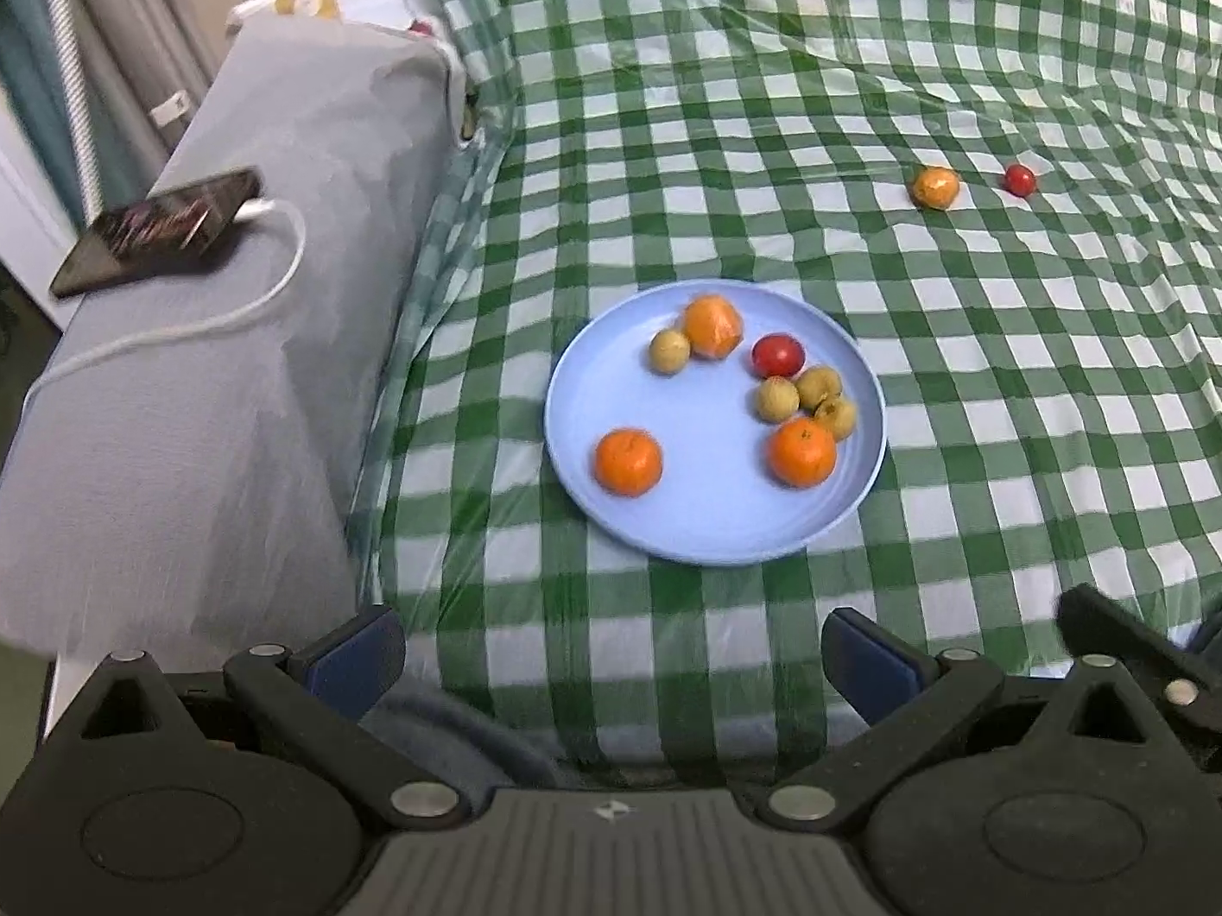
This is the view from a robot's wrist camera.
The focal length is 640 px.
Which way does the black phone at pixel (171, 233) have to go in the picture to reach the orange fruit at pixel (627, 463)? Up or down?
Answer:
Down
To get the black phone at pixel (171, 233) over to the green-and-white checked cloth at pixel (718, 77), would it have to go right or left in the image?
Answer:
Right
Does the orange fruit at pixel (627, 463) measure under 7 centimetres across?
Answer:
Yes
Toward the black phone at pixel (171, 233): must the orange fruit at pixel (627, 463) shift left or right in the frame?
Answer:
Left
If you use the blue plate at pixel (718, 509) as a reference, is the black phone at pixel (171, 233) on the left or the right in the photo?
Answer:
Left
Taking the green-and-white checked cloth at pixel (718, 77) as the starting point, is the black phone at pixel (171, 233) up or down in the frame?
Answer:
Down
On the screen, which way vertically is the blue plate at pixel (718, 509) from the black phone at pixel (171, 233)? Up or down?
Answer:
Down
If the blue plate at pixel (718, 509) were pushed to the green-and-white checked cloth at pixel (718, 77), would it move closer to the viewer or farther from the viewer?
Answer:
Farther
